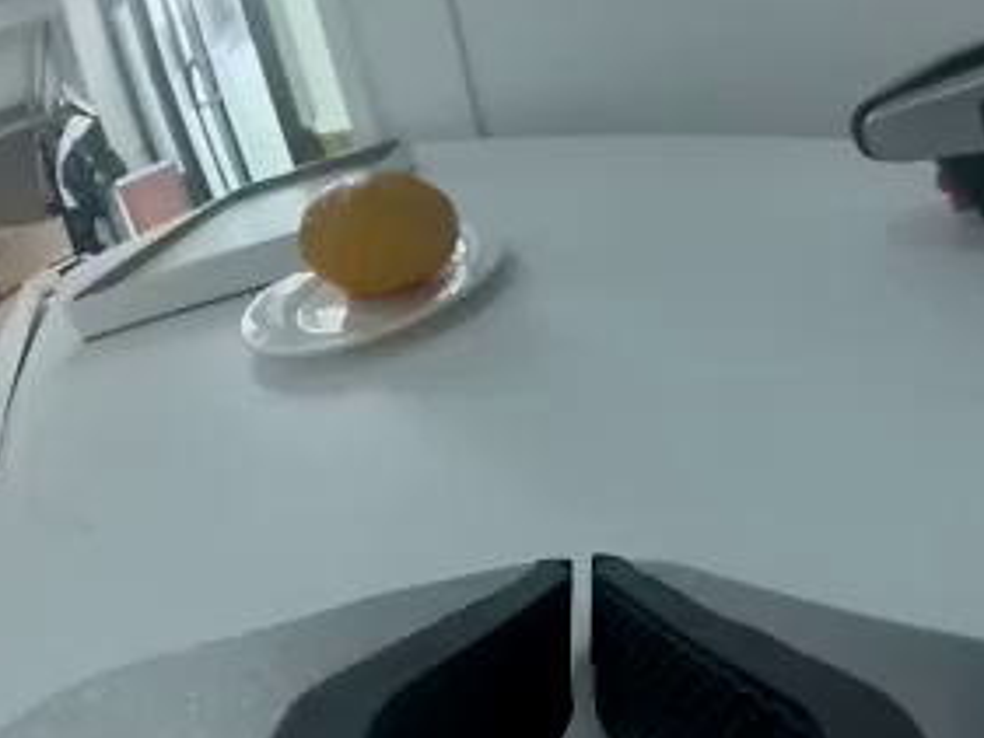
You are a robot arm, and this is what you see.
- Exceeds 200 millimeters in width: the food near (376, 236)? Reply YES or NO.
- NO
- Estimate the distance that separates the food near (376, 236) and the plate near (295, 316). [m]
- 0.073 meters
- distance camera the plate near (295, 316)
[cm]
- 27.4 centimeters
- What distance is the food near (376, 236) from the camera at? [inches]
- 9.9 inches
